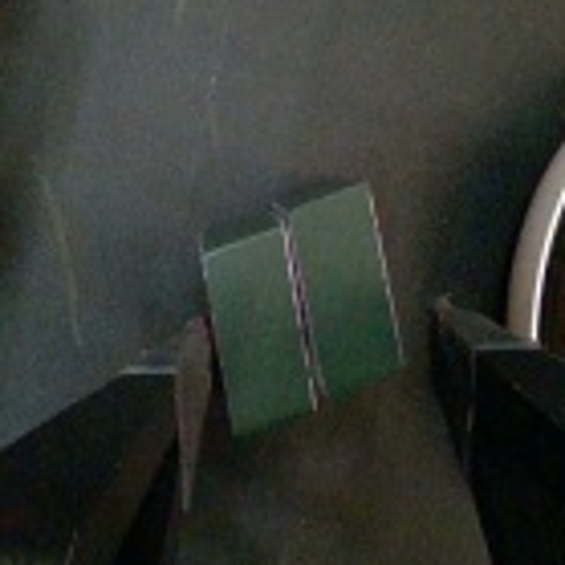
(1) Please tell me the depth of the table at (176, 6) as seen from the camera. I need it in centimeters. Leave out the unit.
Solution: 16.0
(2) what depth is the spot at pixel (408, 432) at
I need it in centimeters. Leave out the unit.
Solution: 18.4
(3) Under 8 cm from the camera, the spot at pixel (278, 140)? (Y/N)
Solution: N.
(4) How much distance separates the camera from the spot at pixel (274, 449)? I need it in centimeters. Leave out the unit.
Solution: 17.9
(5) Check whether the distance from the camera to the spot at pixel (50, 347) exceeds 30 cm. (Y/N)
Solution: N.
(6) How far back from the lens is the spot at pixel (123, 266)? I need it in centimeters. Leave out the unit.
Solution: 16.6
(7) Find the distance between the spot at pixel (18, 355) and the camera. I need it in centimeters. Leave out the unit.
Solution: 16.5
